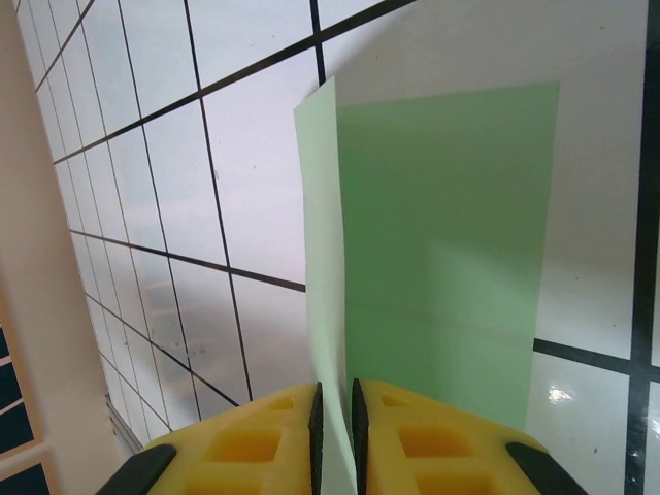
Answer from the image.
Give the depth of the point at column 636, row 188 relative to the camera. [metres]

0.088 metres

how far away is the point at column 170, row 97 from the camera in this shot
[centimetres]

25.0 centimetres

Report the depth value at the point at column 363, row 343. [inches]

6.5 inches

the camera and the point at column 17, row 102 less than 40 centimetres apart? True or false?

false

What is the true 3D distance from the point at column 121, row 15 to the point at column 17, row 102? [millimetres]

444 millimetres

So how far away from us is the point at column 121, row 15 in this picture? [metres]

0.279 metres

